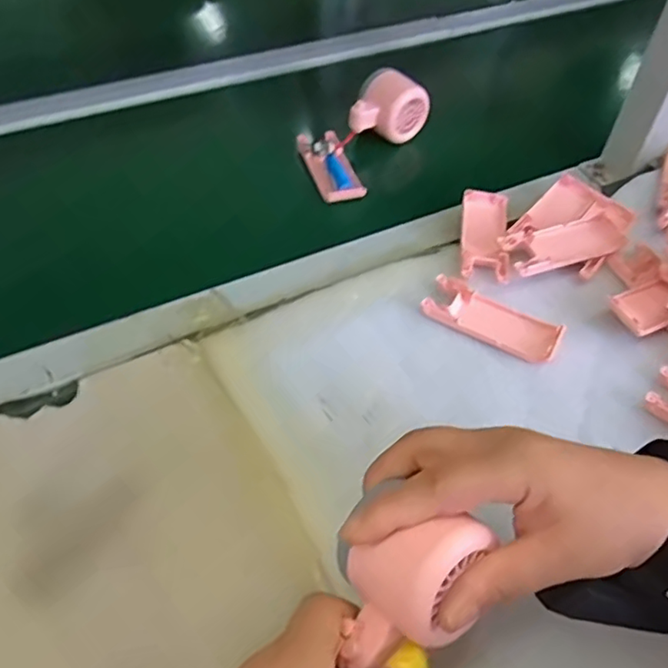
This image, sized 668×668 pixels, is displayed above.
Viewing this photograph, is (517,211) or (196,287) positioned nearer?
(517,211)

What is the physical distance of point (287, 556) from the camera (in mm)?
347

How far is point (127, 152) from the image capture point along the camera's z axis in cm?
73.1

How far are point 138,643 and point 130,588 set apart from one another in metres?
0.032

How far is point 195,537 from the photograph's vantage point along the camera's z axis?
0.356 meters

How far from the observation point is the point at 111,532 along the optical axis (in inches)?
13.96

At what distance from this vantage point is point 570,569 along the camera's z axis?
0.768 ft

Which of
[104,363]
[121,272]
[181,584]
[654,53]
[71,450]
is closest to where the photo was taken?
[181,584]

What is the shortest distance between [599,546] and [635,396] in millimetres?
219

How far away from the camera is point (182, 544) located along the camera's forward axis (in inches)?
13.88

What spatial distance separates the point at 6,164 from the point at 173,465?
1.610 ft

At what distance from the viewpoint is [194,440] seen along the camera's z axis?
399mm

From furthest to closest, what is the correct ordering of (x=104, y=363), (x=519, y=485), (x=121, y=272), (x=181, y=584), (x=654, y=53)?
1. (x=121, y=272)
2. (x=654, y=53)
3. (x=104, y=363)
4. (x=181, y=584)
5. (x=519, y=485)

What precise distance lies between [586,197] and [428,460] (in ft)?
1.287

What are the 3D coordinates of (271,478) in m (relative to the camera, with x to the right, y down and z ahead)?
(-0.041, 0.094, 0.379)

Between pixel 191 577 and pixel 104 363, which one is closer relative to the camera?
pixel 191 577

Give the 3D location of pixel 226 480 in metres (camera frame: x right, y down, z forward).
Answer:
(-0.070, 0.096, 0.381)

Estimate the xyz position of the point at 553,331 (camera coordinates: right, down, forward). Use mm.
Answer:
(168, -1, 449)

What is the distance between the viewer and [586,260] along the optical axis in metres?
0.499

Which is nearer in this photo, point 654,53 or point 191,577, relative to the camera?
point 191,577

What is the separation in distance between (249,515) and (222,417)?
0.075m

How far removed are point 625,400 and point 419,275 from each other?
0.600 ft

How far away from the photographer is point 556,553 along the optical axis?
0.233 m
